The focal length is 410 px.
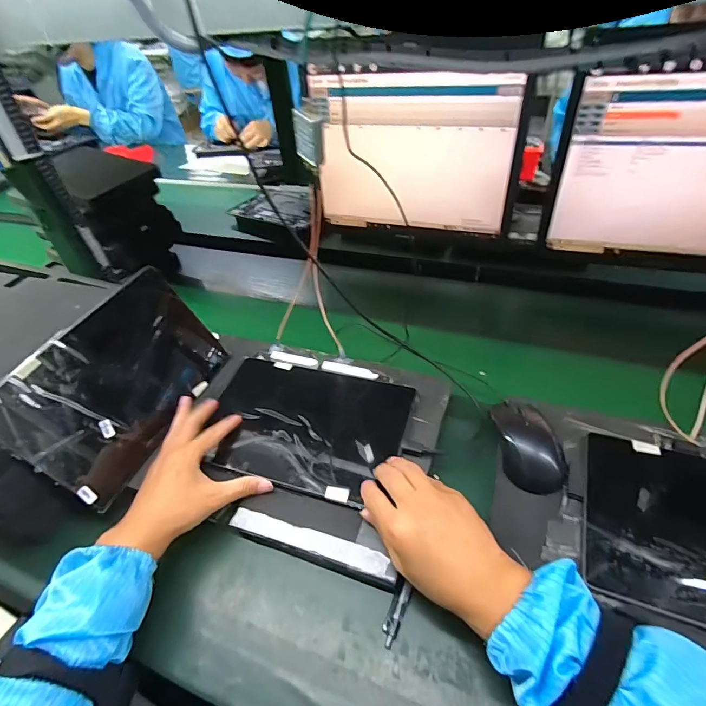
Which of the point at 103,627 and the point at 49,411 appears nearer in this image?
the point at 103,627

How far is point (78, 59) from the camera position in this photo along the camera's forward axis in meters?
1.586

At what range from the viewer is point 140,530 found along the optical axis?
0.396 m

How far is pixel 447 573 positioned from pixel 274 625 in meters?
0.178

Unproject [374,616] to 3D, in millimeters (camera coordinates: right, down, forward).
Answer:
(20, 248, 387)

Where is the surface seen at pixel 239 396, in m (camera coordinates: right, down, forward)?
(-0.155, 0.059, 0.560)

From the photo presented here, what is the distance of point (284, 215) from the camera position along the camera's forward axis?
3.182 feet

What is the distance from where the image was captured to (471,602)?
319 millimetres

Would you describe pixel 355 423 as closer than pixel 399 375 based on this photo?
No

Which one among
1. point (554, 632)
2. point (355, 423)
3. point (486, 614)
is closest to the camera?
point (554, 632)

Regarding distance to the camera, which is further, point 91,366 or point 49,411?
point 91,366

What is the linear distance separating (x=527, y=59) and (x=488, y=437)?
1.192ft

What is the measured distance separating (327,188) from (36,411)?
583mm

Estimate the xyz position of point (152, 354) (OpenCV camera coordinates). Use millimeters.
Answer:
(-262, 2, 538)

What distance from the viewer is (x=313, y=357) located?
0.598 metres

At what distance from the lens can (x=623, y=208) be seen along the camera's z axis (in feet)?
2.034

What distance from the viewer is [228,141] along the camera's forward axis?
4.640ft

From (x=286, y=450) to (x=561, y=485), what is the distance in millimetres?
301

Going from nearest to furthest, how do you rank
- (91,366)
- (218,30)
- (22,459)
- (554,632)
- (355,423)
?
(554,632)
(218,30)
(22,459)
(91,366)
(355,423)

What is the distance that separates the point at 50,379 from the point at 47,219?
26.1 cm

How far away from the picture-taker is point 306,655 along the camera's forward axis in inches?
14.47

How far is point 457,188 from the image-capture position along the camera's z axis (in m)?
0.698

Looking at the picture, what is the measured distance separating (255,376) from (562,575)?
420 millimetres
